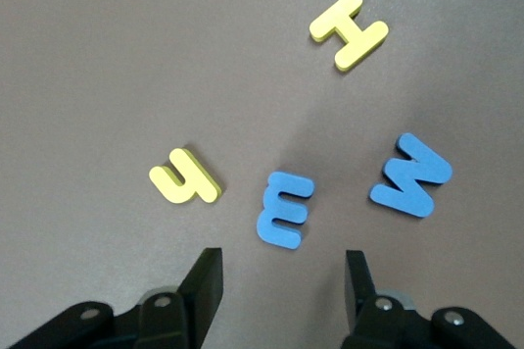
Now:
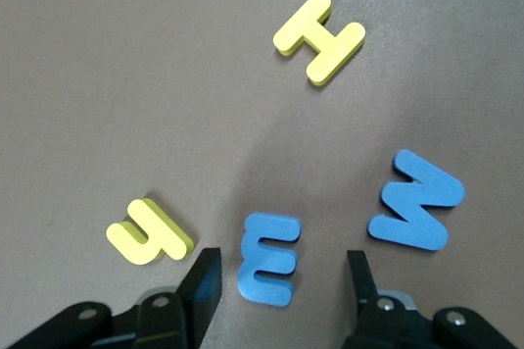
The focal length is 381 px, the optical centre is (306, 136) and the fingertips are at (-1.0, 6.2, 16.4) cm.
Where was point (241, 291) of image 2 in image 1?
[259, 233]
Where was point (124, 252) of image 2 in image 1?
[163, 191]
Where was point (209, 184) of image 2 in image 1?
[239, 143]
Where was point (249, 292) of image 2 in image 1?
[265, 235]
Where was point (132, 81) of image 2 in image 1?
[180, 47]
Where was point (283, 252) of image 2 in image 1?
[297, 205]
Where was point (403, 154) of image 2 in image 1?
[406, 136]
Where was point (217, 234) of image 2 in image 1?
[243, 185]
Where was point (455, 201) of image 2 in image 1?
[443, 179]
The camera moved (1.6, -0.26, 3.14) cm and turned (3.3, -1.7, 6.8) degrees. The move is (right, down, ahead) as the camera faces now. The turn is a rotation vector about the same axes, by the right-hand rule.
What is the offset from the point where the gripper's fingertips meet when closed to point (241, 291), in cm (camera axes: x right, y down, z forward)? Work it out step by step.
In image 1: (259, 233)
Lens distortion: small
Corrected for the turn = (259, 233) rotated by (-3.3, 1.7, -6.8) degrees = (283, 261)
Disparity in x = 283 - 241 = 42 px
Pixels from centre = 283 - 306 = -23 px
Depth = (focal length × move right - pixels from centre × move ahead) / disparity = (381 × 1.6 - (-23) × 3.14) / 42 = (609.6 - (-72.22)) / 42 = 681.82 / 42 = 16.2 cm
Right of the camera = (x - centre x) × depth / focal length = (241 - 306) × 16.2 / 381 = -2.8 cm
Down from the camera = (y - centre y) × depth / focal length = (291 - 136) × 16.2 / 381 = 6.6 cm
From the fingertips = (right, down, depth) - fingertips = (-2.8, 6.6, 16.2) - (-1.0, 6.2, 16.4) = (-1.8, 0.4, -0.2) cm
Would the fingertips close on that exact spot? yes
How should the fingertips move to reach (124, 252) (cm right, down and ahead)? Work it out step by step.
In image 1: (163, 191)
Lens distortion: small
Corrected for the turn = (163, 191) rotated by (-3.3, 1.7, -6.8) degrees = (183, 229)
Disparity in x = 183 - 124 = 59 px
Pixels from centre = 183 - 306 = -123 px
Depth = (focal length × move right - pixels from centre × move ahead) / disparity = (381 × 1.6 - (-123) × 3.14) / 59 = (609.6 - (-386.22)) / 59 = 995.82 / 59 = 16.9 cm
Right of the camera = (x - centre x) × depth / focal length = (124 - 306) × 16.9 / 381 = -8.1 cm
Down from the camera = (y - centre y) × depth / focal length = (252 - 136) × 16.9 / 381 = 5.1 cm
From the fingertips = (right, down, depth) - fingertips = (-8.1, 5.1, 16.9) - (-1.0, 6.2, 16.4) = (-7.1, -1.1, 0.5) cm
Would the fingertips close on that exact spot? no
